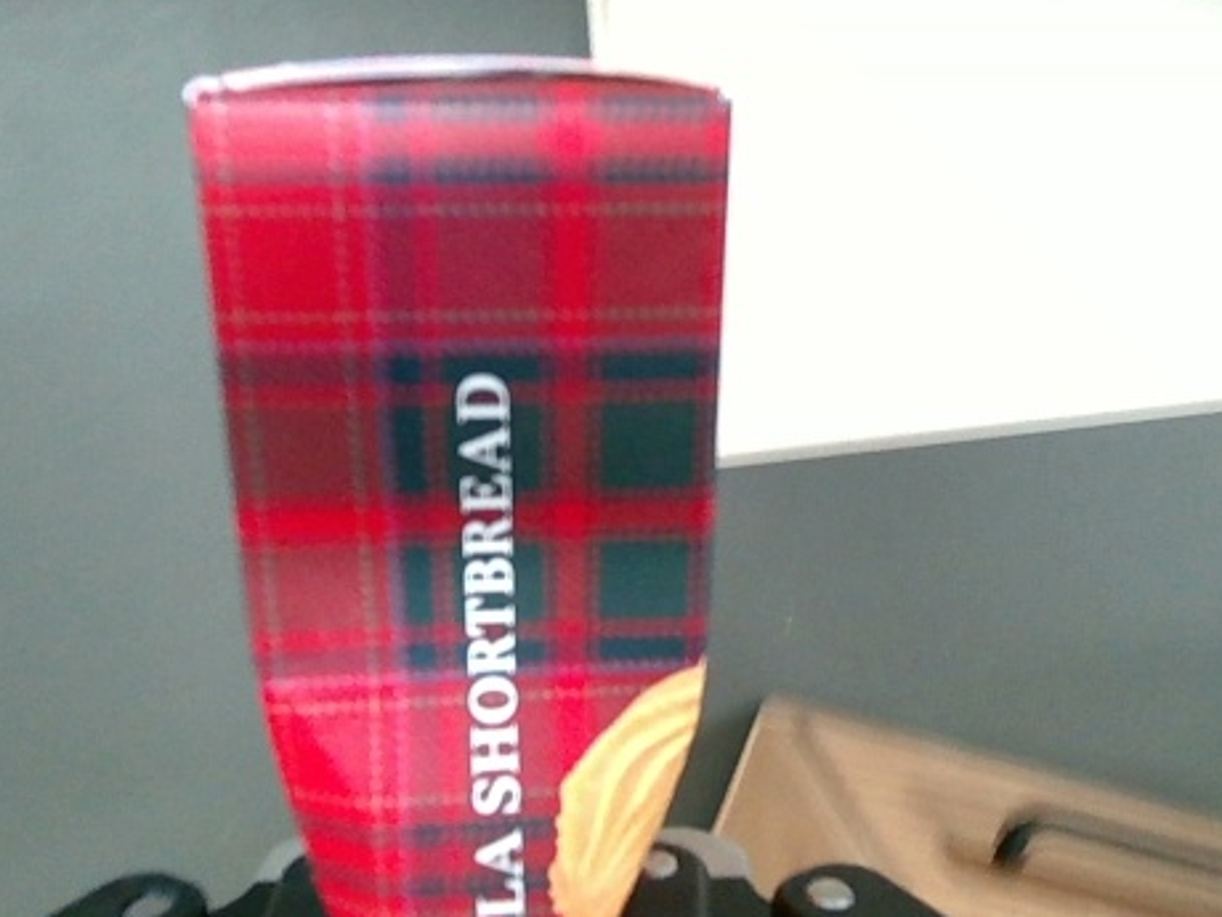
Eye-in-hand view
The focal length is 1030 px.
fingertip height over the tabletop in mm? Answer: around 354 mm
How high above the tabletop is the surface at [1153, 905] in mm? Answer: around 139 mm
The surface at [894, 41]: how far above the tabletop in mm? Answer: around 0 mm
